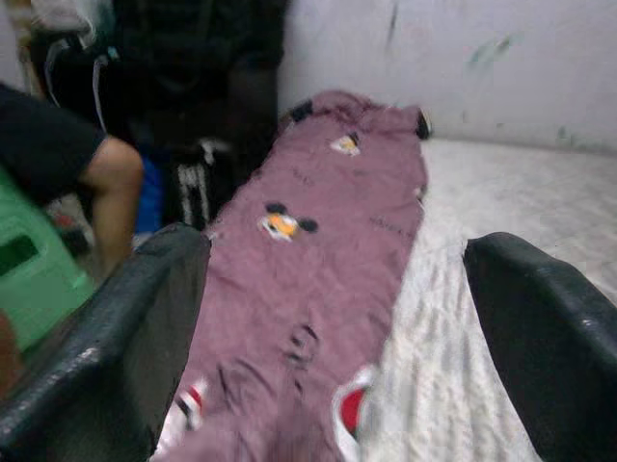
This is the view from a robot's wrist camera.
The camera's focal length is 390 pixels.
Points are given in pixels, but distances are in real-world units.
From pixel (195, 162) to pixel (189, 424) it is 1006 millimetres.
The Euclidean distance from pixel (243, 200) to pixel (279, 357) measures 476 millimetres.
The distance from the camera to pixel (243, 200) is 904 millimetres.
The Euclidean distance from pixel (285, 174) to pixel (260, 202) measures 150 millimetres.
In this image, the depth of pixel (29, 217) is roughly 913 millimetres.
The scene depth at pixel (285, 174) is 1008 millimetres.
